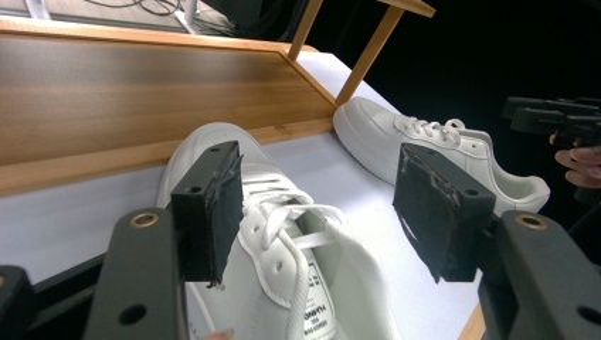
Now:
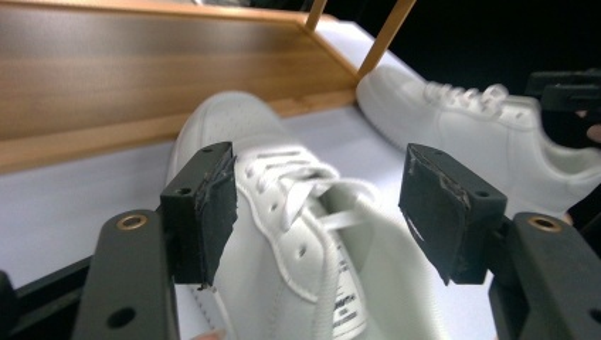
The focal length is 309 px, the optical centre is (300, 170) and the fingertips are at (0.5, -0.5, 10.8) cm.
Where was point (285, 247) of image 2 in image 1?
[265, 263]
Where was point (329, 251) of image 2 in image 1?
[301, 266]
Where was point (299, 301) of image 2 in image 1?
[276, 307]
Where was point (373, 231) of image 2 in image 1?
[341, 250]
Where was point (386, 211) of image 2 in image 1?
[351, 233]
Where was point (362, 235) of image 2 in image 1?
[331, 254]
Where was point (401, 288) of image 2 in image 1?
[364, 299]
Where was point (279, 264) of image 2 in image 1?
[260, 277]
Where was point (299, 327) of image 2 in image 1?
[276, 330]
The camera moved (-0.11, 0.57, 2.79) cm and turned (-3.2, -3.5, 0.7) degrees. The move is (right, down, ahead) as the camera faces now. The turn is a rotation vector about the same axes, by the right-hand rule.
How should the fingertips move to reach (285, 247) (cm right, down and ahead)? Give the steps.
In image 1: (265, 263)
Lens distortion: small
With the camera's turn undone = (265, 263) rotated by (3.2, 3.5, -0.7) degrees = (285, 244)
Shift in y = 244 - 247 = -3 px, too small to triangulate
Estimated depth ≈ 12.3 cm
Right of the camera = (x - centre x) * depth / focal length = (285 - 300) * 12.3 / 309 = -0.6 cm
Down from the camera = (y - centre y) * depth / focal length = (247 - 170) * 12.3 / 309 = 3.1 cm
Offset = (right, down, depth) - fingertips = (-0.6, 3.1, 12.3) - (0.5, -0.5, 10.8) = (-1.1, 3.6, 1.5) cm
Between the fingers? no
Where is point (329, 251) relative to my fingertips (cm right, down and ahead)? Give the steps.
In image 1: (301, 266)
Lens distortion: small
With the camera's turn undone = (301, 266) rotated by (3.2, 3.5, -0.7) degrees = (321, 247)
Shift in x = 321 - 329 = -8 px, too small to triangulate
Estimated depth ≈ 11.3 cm
Right of the camera = (x - centre x) * depth / focal length = (329 - 300) * 11.3 / 309 = 1.1 cm
Down from the camera = (y - centre y) * depth / focal length = (251 - 170) * 11.3 / 309 = 3.0 cm
Offset = (right, down, depth) - fingertips = (1.1, 3.0, 11.3) - (0.5, -0.5, 10.8) = (0.6, 3.5, 0.5) cm
Between the fingers? no
